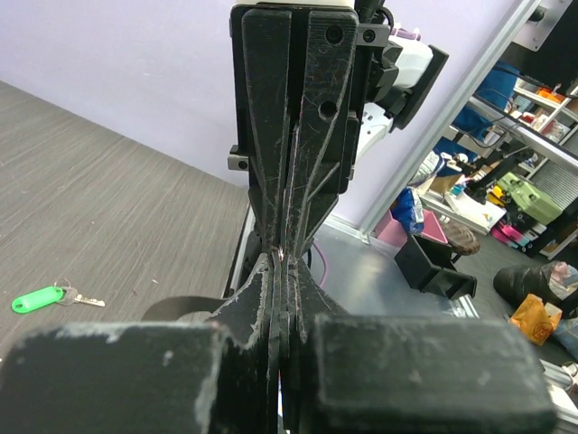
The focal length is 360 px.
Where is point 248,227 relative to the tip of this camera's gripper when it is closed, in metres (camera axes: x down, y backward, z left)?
(-0.002, -0.548, 0.077)

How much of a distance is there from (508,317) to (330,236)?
2.72 metres

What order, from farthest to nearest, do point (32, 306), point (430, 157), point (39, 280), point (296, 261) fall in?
point (430, 157), point (39, 280), point (32, 306), point (296, 261)

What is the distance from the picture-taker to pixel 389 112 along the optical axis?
1.681ft

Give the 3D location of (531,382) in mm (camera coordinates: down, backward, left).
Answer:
(14, -31, -21)

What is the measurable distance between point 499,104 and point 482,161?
406 millimetres

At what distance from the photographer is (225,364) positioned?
0.03m

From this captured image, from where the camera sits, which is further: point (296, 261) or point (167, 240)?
point (167, 240)

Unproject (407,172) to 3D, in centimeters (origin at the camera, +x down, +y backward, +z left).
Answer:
(-10.7, -81.1, -27.0)

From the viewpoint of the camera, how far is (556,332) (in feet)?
9.23

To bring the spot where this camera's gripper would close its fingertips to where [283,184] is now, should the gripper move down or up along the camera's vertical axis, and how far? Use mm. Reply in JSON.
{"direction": "up", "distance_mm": 34}

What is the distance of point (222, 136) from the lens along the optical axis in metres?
0.79

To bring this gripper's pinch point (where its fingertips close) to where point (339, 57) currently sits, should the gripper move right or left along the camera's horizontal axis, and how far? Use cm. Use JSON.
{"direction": "right", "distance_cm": 2.5}

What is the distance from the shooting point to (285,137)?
166 mm

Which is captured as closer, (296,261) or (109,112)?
(296,261)

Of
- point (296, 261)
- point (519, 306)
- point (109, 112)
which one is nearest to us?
point (296, 261)

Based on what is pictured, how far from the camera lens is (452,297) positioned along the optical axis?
82.3 centimetres

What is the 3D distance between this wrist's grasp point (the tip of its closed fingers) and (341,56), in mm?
95

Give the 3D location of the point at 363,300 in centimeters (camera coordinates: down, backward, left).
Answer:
(15.5, -67.5, -14.0)

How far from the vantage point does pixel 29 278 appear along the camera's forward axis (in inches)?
16.13

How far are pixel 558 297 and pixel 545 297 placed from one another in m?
0.09

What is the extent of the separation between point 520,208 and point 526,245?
19.24 inches

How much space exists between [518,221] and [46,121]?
4880 millimetres

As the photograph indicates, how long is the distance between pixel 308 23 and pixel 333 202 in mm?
95

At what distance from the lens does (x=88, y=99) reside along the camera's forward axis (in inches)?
29.48

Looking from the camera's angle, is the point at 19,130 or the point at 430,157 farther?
the point at 430,157

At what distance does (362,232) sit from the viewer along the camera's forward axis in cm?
89.7
